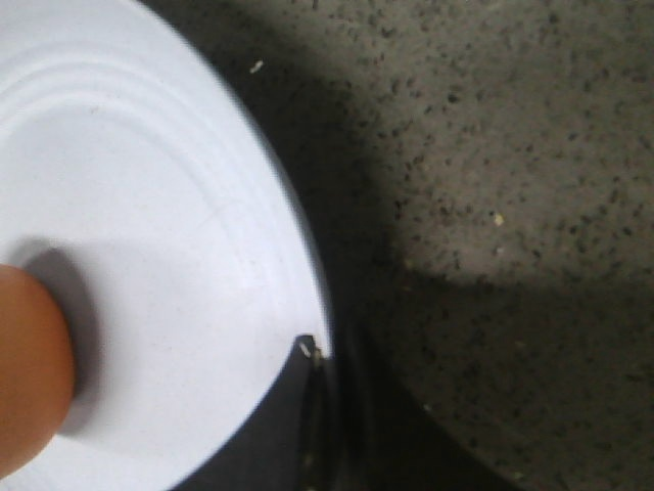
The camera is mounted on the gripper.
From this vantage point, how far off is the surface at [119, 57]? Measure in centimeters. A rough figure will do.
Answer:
14 centimeters.
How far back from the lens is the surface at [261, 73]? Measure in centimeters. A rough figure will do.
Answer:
15 centimeters.
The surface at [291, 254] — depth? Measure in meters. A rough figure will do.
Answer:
0.13 meters.
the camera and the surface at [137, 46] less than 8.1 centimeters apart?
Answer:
No.
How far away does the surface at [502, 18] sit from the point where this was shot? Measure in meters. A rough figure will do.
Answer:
0.12 meters.
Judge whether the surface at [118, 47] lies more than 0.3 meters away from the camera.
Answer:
No.
